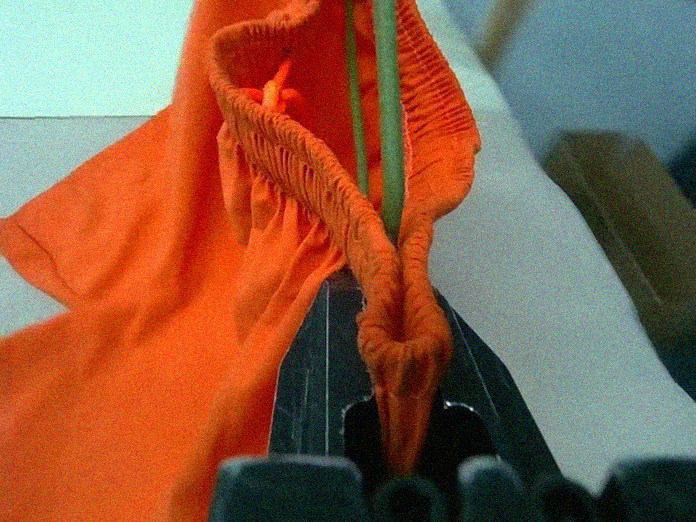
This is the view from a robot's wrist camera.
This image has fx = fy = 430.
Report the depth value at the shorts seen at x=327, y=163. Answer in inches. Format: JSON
{"estimate_in": 3}

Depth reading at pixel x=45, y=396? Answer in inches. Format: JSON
{"estimate_in": 9}

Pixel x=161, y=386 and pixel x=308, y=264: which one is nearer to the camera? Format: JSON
{"estimate": "pixel x=308, y=264"}

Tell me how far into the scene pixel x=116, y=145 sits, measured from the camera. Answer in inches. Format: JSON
{"estimate_in": 14}

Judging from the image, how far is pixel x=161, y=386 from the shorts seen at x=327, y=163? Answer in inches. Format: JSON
{"estimate_in": 8}

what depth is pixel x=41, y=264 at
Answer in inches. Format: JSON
{"estimate_in": 11}

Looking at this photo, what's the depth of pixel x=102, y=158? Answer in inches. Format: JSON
{"estimate_in": 14}

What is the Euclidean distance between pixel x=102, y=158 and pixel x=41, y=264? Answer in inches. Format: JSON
{"estimate_in": 4}

